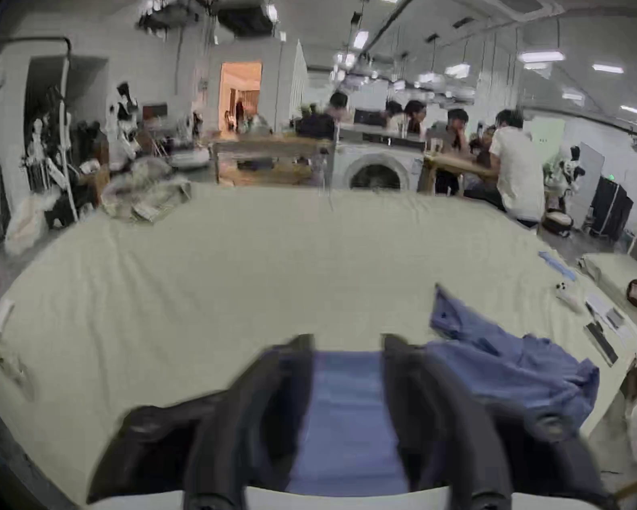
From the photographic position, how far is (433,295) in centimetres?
43.2

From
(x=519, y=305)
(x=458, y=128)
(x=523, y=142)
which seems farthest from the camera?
(x=458, y=128)

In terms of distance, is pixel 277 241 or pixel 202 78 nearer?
pixel 277 241

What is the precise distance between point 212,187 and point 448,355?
101.3cm

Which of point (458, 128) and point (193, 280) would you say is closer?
point (193, 280)

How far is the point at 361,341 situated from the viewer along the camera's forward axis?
33.8 centimetres

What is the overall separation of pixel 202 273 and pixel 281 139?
1209 mm

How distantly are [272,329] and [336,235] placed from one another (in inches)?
13.50

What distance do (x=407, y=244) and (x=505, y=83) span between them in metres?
7.37

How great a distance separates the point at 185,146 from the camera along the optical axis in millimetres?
3051

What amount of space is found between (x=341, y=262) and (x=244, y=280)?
215 mm

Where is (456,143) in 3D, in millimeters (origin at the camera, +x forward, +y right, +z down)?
(1841, 1387, -1122)

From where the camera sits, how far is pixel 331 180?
1385mm

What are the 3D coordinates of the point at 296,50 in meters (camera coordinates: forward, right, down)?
(4.280, -0.733, -5.138)

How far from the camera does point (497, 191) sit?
1235 mm

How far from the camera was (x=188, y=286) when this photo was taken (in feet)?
1.31

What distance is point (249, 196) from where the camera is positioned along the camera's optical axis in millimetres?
840

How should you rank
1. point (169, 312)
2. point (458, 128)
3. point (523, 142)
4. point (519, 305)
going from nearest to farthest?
point (169, 312), point (519, 305), point (523, 142), point (458, 128)

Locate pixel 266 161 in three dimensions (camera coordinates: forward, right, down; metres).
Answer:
(1.901, -0.473, -0.817)

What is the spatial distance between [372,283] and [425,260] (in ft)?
0.60

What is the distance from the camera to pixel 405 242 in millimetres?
614

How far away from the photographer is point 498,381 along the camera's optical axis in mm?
209
